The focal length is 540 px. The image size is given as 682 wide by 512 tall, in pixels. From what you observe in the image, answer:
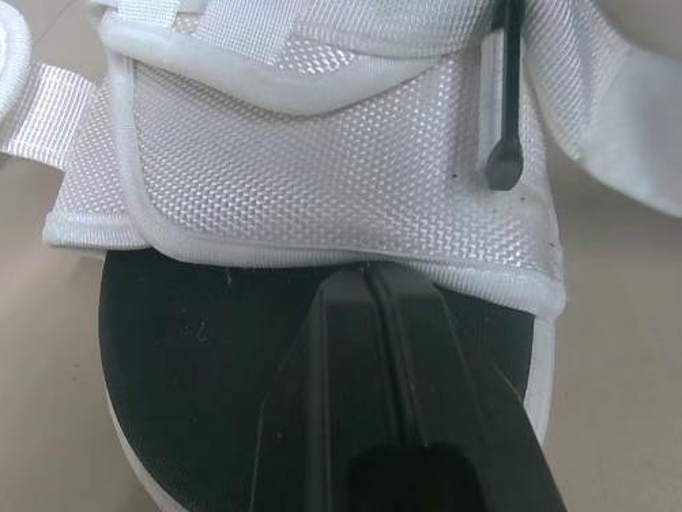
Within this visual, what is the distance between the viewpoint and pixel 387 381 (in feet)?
0.200

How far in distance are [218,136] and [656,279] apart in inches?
3.54

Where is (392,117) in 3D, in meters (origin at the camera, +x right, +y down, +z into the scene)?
(0.009, -0.025, 0.098)

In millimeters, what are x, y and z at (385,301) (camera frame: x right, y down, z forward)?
(6, 6, 72)

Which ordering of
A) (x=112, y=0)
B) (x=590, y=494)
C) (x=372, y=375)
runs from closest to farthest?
(x=372, y=375) < (x=590, y=494) < (x=112, y=0)

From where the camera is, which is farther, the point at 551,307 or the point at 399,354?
the point at 551,307

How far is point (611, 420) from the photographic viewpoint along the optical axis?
0.095 metres

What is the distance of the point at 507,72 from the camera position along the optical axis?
0.090 metres

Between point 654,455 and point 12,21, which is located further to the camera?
point 12,21

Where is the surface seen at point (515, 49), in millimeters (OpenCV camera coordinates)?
(29, -35, 91)

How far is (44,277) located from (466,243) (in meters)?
0.121

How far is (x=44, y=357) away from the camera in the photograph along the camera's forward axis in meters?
0.132

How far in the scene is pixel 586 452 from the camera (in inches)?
3.65

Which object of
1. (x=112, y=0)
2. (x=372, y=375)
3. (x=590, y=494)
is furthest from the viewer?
(x=112, y=0)

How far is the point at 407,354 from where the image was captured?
2.46 inches

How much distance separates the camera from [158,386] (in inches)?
3.90

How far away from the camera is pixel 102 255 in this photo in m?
0.122

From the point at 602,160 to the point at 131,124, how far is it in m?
0.096

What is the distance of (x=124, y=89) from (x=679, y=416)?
12.7cm

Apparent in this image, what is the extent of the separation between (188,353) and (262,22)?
0.066 meters

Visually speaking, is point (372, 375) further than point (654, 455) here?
No

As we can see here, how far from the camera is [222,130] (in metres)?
0.107
